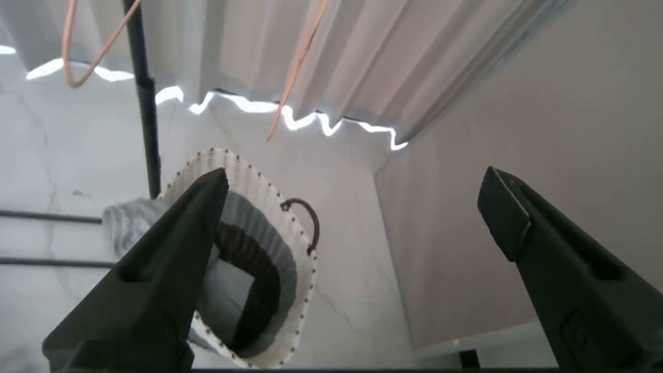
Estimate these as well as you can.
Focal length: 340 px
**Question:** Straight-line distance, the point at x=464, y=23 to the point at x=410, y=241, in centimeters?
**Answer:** 83.9

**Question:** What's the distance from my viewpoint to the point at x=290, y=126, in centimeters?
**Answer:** 157.6

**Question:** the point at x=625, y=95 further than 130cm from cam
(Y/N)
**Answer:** N.

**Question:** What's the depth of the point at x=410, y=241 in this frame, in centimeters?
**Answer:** 133.0

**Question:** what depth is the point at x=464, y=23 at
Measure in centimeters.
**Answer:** 120.6

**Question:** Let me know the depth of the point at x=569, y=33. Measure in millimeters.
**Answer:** 916

